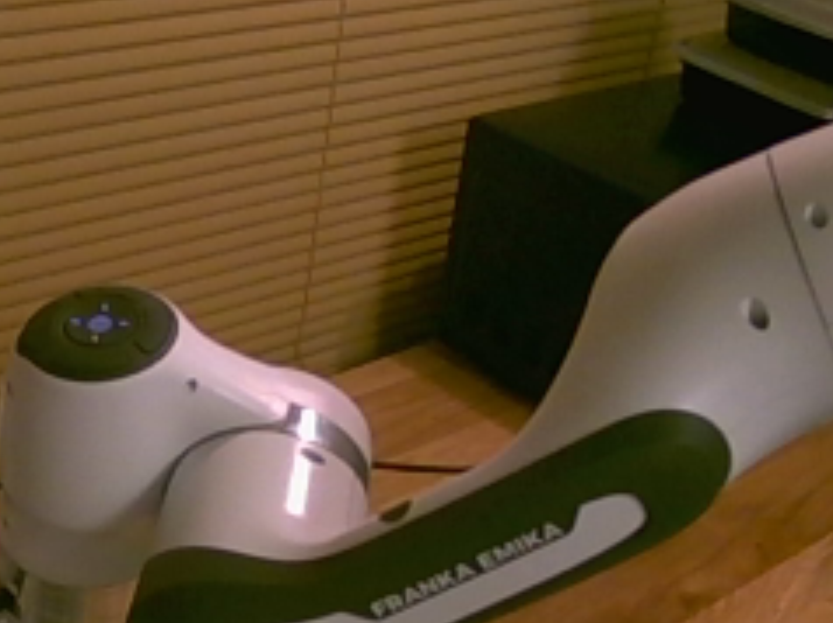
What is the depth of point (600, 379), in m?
0.528
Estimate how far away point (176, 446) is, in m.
0.634
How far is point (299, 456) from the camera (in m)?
0.621
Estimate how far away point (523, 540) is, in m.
0.534
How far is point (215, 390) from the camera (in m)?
0.619
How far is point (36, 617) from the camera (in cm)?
69.8
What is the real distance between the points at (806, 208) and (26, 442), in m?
0.334
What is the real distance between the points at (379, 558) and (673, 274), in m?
0.155
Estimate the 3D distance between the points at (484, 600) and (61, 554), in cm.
21.3
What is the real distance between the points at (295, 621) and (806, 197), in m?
0.249
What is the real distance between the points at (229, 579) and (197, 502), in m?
0.056
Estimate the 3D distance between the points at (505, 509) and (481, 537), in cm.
1.5
